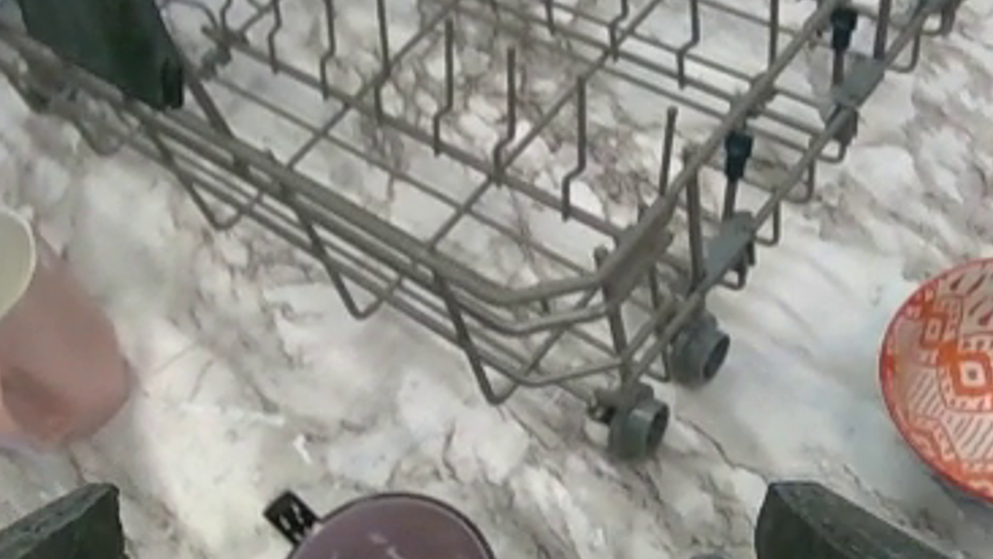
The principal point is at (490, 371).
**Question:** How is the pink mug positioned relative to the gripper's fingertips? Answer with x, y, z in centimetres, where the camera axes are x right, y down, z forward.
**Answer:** (-20.7, -1.1, 35.1)

